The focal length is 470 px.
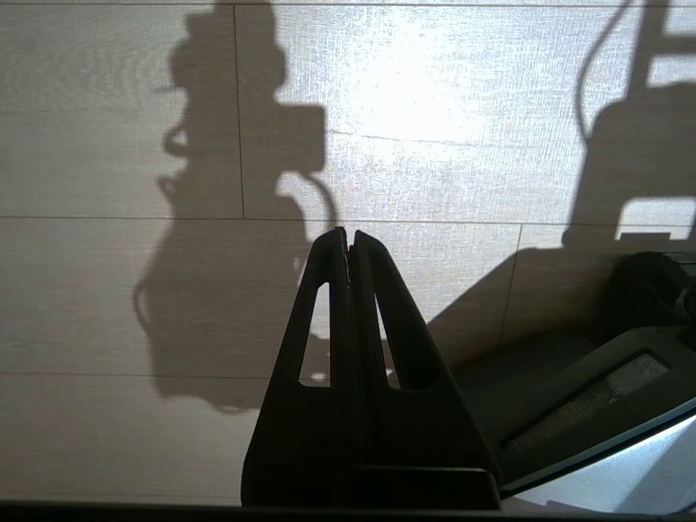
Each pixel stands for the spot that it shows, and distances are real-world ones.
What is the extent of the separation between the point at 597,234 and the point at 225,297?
40.2 cm

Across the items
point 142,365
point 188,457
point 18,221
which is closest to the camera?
point 18,221

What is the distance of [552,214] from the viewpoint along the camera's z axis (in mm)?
505

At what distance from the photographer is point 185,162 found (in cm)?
46.1

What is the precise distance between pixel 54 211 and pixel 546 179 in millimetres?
507

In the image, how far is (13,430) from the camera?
1.887 feet

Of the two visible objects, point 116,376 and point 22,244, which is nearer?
point 22,244

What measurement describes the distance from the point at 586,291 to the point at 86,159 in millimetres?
546

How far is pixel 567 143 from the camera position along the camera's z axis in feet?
1.57

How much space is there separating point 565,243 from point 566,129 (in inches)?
4.64

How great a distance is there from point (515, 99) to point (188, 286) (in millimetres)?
382

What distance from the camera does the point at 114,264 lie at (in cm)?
49.6

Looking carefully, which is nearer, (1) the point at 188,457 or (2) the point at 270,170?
(2) the point at 270,170

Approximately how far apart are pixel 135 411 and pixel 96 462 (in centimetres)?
11.2

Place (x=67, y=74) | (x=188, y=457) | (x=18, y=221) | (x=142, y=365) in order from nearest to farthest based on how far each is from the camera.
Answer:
(x=67, y=74) → (x=18, y=221) → (x=142, y=365) → (x=188, y=457)

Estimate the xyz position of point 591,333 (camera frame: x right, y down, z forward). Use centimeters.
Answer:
(27.4, 8.3, 55.9)

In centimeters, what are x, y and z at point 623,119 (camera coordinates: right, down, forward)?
(26.0, -13.5, 47.3)

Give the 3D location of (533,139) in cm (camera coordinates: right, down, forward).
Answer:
(17.8, -11.8, 47.5)

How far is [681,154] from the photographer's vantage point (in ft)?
1.61

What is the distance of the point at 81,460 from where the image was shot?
59.9 centimetres

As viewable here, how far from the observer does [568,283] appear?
1.755 ft

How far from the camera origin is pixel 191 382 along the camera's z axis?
1.828ft

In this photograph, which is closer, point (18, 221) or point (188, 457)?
point (18, 221)
